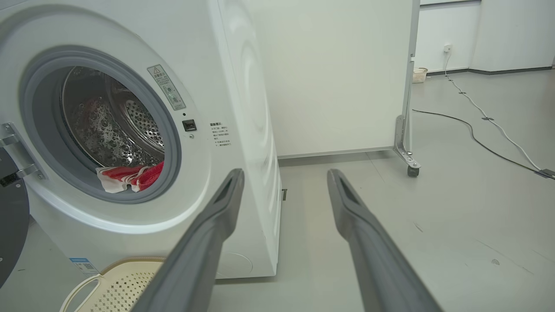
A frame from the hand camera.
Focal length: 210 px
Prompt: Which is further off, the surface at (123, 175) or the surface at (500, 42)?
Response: The surface at (500, 42) lies farther out.

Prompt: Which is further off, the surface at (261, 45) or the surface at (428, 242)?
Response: The surface at (261, 45) lies farther out.

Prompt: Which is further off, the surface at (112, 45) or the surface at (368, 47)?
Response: The surface at (368, 47) lies farther out.

